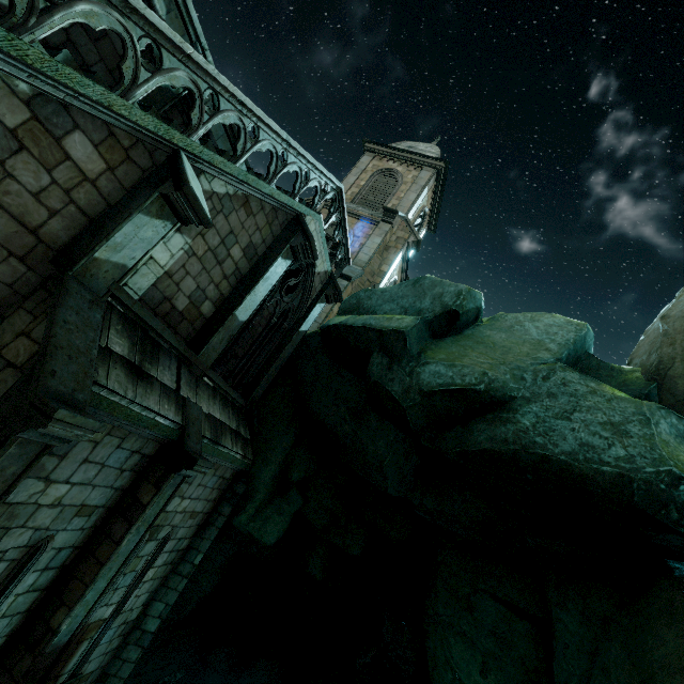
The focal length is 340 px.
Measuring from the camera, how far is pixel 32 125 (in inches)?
151

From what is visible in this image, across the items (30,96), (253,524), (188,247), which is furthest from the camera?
(253,524)

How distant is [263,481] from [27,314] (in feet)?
24.6

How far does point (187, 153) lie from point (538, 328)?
7664mm

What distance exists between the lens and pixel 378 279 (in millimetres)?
17531

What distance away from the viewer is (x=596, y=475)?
5.20 m

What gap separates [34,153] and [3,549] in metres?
5.06

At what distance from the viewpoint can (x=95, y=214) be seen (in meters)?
4.79

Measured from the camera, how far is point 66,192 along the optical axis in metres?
4.39

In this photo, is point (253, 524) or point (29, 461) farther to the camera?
point (253, 524)

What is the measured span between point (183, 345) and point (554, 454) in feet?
22.8

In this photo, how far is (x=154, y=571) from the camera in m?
8.19

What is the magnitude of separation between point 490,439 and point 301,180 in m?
7.26

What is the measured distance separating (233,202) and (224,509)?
8.16 meters

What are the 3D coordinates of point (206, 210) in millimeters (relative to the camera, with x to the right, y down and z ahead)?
(-2165, -2114, 5477)

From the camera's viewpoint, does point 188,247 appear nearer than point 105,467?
No

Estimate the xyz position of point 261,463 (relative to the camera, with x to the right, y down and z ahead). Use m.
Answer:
(-2.38, 3.58, 10.09)

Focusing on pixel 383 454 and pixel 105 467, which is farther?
pixel 383 454

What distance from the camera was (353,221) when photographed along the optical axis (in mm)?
18594

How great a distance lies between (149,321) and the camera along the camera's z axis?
18.9 feet

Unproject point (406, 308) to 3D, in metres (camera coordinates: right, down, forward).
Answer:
(1.66, -0.86, 8.77)

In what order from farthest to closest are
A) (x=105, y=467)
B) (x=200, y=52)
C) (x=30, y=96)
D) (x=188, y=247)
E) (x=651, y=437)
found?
(x=200, y=52) > (x=188, y=247) > (x=105, y=467) > (x=651, y=437) > (x=30, y=96)

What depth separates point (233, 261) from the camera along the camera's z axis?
7.66m
